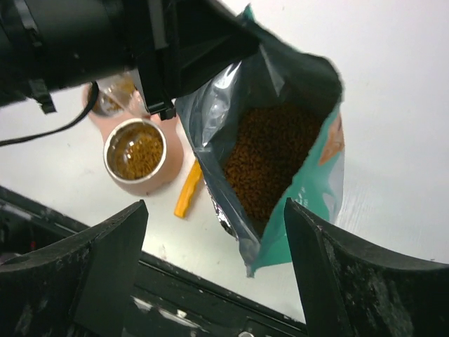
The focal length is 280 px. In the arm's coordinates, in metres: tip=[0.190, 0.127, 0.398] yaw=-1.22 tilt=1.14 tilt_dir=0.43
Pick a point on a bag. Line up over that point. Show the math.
Bag: at (279, 80)
Going straight down, the gripper lands at: (262, 233)
Offset right in the image ≈ 0.041 m
Offset up in the image ≈ 0.114 m
Image right, in the arm's axes = (cos(yaw), sin(yaw)) = (cos(-1.22), sin(-1.22)) = (0.344, -0.939)
Image up, in the arm's axes = (-sin(yaw), cos(yaw)) = (0.939, 0.344)
Move = offset right × image right + offset up × image up = 0.041 × (0.344, -0.939) + 0.114 × (0.939, 0.344) = (0.121, 0.001) m
New position = tip + move = (0.190, 0.127) + (0.121, 0.001) = (0.311, 0.128) m
Length of the move = √(0.121² + 0.001²) = 0.121 m
Lined up before the move (within 0.02 m)? 0.121 ≥ 0.02, so no
